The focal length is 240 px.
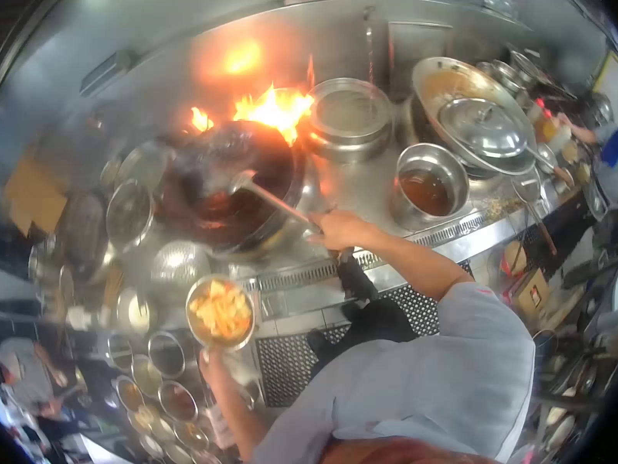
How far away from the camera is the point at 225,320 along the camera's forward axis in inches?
19.13

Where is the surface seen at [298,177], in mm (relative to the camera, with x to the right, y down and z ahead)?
(-32, -170, 730)

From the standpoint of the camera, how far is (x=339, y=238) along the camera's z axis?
43.3 centimetres

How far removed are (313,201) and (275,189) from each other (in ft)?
0.438

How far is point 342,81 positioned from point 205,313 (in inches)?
35.13

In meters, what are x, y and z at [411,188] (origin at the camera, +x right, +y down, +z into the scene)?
(0.357, -0.143, 0.761)

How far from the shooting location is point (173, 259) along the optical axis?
0.752m

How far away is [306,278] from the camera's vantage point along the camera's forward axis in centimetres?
76.8

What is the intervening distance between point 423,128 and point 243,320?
851 millimetres

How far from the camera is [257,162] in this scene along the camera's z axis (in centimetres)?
74.7

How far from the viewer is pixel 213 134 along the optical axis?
2.448 ft

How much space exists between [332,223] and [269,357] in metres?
1.203

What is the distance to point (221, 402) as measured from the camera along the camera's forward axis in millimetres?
374

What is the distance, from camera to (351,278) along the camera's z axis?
0.650 metres

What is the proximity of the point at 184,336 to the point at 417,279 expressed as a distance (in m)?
0.722

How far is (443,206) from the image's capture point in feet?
2.494

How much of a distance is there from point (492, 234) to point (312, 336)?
1.394m

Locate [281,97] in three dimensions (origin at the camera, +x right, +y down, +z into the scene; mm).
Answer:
(-80, -404, 633)
